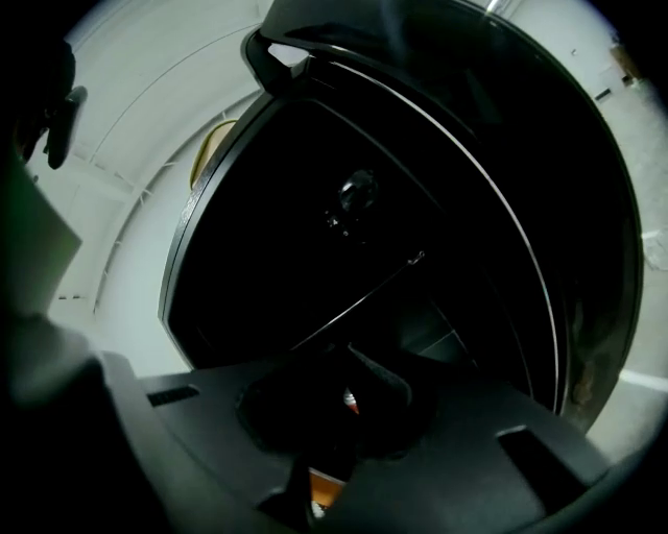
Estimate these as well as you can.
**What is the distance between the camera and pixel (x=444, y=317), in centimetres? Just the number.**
34

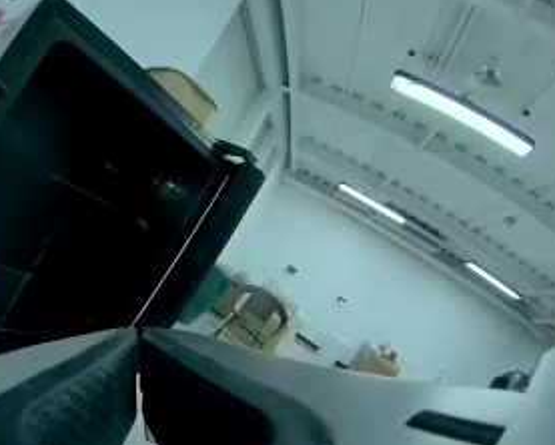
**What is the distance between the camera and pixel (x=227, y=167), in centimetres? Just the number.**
48

